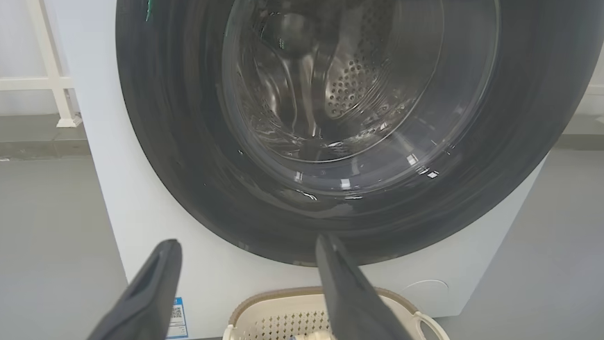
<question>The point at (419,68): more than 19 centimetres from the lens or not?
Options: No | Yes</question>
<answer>Yes</answer>
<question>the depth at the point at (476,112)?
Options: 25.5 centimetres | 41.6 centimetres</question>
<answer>41.6 centimetres</answer>
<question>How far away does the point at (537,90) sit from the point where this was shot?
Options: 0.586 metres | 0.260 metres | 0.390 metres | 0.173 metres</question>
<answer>0.390 metres</answer>
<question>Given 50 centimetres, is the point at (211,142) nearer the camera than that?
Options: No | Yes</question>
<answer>Yes</answer>
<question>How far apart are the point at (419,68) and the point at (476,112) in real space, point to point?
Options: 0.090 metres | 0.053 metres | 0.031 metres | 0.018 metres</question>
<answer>0.090 metres</answer>
